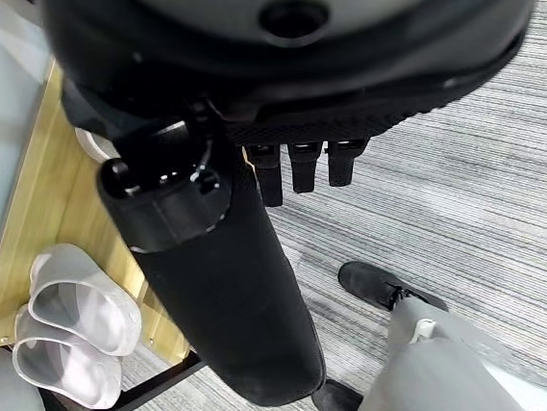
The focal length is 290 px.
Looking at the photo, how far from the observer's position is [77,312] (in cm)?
41.1

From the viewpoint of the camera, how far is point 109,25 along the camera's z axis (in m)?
0.042

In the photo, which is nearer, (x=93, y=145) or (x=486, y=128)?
(x=93, y=145)

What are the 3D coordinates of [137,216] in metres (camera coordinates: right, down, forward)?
(-0.027, 0.002, 0.057)

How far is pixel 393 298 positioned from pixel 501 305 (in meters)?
0.171

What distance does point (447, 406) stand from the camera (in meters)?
0.163

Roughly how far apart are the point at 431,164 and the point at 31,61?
0.690m

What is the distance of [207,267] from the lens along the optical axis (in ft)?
0.214

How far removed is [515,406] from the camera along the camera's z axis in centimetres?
18.5

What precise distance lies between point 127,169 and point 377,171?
0.570 metres

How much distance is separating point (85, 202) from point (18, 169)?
0.105 metres

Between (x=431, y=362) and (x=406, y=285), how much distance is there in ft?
1.093

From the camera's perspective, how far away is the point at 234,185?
64mm

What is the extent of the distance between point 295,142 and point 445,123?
22.89 inches

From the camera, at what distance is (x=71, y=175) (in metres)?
0.493

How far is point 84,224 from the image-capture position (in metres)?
0.466

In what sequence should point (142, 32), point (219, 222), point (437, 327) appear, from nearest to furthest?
point (142, 32) → point (219, 222) → point (437, 327)

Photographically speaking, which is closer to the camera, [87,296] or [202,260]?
[202,260]

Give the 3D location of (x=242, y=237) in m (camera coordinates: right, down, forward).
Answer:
(-0.007, 0.007, 0.067)

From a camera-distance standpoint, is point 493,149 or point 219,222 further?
point 493,149

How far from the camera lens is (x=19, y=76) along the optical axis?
0.436 m

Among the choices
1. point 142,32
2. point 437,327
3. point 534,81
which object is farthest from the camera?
point 534,81

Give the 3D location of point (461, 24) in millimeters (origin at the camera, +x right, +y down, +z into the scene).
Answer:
(27, -26, 44)
